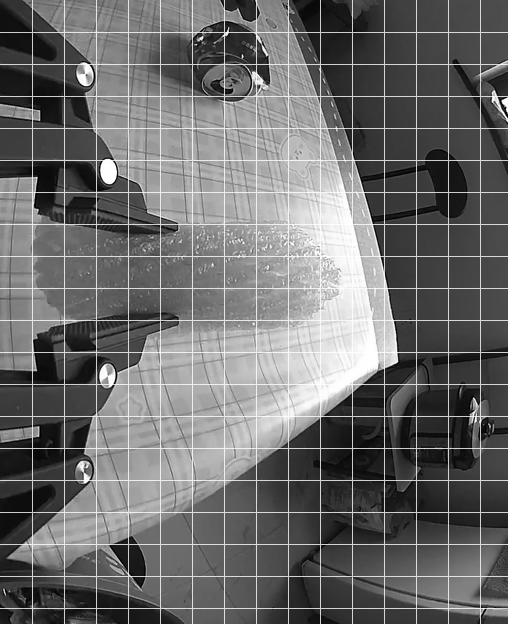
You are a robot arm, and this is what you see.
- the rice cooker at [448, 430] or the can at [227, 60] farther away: The rice cooker
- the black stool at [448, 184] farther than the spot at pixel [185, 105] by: 21.5 in
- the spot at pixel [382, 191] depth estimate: 45.6 in
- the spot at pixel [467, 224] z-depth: 37.3 in
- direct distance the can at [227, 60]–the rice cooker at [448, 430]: 39.7 in
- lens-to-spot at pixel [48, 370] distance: 2.5 in
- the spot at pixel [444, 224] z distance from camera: 40.0 in
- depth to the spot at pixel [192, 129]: 10.5 in
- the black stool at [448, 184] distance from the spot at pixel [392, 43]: 26.9 in
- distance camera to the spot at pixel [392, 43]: 35.1 in
